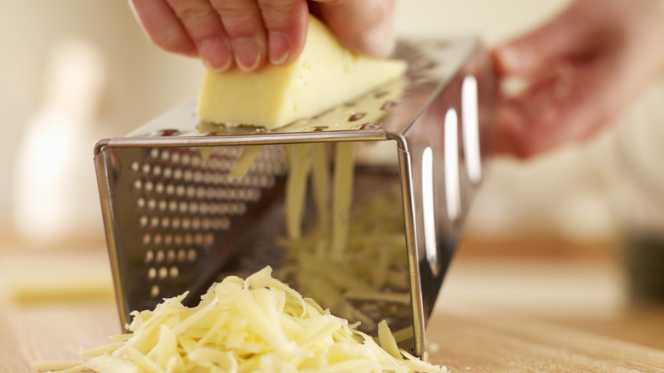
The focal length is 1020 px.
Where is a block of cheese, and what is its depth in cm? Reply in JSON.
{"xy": [294, 84], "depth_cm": 35.2}
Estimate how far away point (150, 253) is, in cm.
37.4
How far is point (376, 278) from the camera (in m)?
0.401
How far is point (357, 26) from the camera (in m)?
0.371
